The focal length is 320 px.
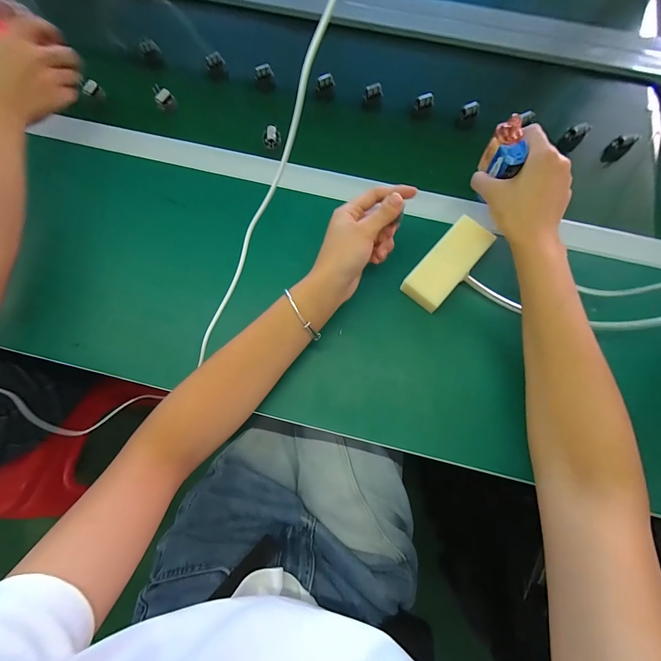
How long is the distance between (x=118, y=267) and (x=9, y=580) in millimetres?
369

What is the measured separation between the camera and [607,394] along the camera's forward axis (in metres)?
0.277

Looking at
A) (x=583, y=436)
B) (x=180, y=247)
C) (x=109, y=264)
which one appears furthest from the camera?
(x=180, y=247)

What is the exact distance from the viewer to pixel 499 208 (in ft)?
1.172

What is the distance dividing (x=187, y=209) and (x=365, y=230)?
0.313m

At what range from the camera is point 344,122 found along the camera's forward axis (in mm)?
516

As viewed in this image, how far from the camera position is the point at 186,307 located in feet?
1.778

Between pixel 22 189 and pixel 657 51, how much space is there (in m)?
0.961

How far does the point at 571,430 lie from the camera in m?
0.285

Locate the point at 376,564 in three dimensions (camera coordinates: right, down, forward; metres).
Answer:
(0.059, 0.296, 0.409)

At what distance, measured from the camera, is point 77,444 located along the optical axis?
2.177ft

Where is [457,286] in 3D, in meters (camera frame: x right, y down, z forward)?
(0.156, -0.054, 0.395)

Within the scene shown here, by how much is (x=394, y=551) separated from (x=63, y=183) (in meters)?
0.619

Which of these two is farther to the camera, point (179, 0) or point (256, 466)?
point (179, 0)

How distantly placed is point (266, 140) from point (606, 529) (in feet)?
1.823

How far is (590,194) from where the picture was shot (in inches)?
24.71

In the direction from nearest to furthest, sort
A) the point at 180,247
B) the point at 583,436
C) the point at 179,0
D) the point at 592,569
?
1. the point at 592,569
2. the point at 583,436
3. the point at 180,247
4. the point at 179,0

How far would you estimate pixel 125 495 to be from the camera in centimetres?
27.1

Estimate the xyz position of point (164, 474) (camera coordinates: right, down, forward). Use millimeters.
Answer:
(-150, 130, 291)

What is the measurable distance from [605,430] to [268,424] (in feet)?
1.336

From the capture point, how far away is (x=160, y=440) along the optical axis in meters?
0.296

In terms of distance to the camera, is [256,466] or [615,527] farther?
[256,466]

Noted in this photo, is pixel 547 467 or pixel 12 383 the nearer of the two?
pixel 547 467
